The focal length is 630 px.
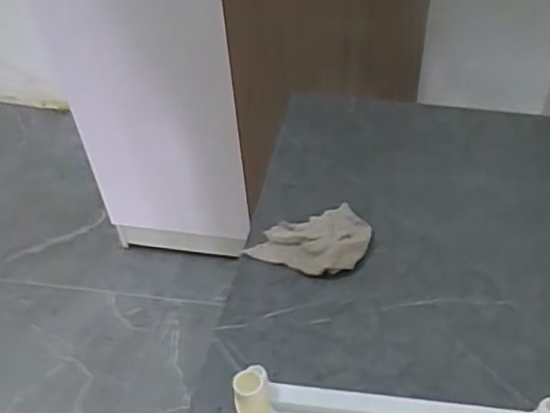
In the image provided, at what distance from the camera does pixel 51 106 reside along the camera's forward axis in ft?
6.253

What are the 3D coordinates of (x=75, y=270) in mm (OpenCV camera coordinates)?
(-489, 161, 1619)

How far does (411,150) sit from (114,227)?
960mm

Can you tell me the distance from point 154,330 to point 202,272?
19.0 centimetres

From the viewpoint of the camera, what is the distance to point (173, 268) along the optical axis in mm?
1615

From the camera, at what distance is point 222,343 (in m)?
0.681

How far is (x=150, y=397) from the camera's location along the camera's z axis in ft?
4.491

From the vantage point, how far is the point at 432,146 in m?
0.913

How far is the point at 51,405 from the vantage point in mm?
1392

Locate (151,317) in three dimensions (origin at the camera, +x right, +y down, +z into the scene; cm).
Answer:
(-29.2, 26.5, 152.3)

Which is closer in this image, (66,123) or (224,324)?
(224,324)

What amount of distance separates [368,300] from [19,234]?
4.141ft

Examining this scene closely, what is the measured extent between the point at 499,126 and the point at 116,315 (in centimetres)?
101.0

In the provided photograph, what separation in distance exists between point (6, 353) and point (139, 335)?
286mm

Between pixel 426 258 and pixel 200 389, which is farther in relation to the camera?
pixel 426 258

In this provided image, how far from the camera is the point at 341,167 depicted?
880 mm

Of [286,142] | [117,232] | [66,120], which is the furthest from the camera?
[66,120]

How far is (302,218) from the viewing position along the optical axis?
788 mm

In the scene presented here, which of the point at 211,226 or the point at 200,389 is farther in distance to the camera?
the point at 211,226

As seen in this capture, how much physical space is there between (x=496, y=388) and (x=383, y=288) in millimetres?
174

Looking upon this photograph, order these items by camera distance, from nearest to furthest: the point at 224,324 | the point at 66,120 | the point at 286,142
the point at 224,324
the point at 286,142
the point at 66,120

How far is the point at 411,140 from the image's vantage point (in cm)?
92.0

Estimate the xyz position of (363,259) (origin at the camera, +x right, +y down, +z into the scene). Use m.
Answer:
(0.108, 0.065, 0.756)
